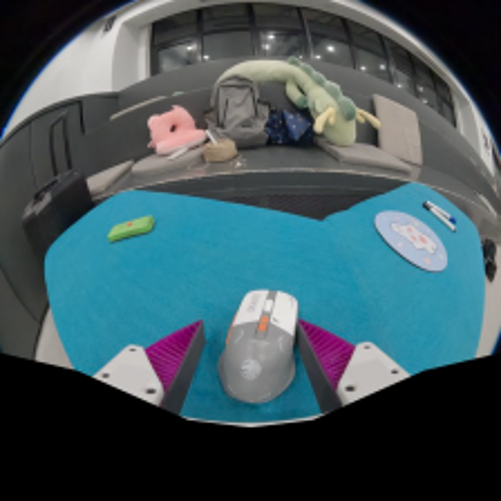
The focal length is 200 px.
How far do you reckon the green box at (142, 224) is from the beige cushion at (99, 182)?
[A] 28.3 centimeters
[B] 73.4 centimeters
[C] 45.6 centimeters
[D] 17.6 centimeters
B
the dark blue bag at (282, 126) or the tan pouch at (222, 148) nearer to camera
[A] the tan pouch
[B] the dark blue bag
A
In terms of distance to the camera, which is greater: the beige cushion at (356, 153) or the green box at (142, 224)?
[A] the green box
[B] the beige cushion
B
